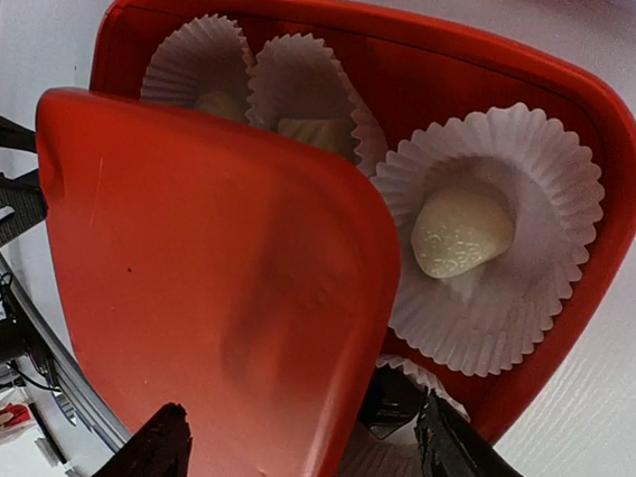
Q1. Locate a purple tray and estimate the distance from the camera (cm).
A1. I can't answer that: there isn't a purple tray in the photo.

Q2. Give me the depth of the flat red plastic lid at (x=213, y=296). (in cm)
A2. 9.7 cm.

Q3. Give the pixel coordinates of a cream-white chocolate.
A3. (x=464, y=233)

